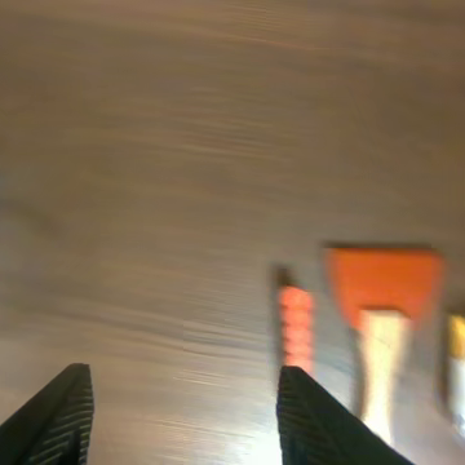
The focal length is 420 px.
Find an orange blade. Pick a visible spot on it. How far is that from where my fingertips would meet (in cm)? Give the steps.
Where the fingertips would meet: pixel (178, 384), depth ≈ 9.5 cm
Orange blade: pixel (385, 278), depth ≈ 36.2 cm
Ahead = object depth − fingertip depth = 36.2 − 9.5 = 26.7 cm
Right of the fingertips ≈ 17.8 cm
Down from the fingertips ≈ 0.6 cm
Total distance = √(ahead² + right² + down²) = √(26.7² + 17.8² + 0.6²) = 32.1 cm
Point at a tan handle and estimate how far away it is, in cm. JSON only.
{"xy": [385, 324], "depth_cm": 35.5}
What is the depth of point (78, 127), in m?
0.360
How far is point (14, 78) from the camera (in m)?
0.358
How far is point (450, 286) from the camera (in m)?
0.370
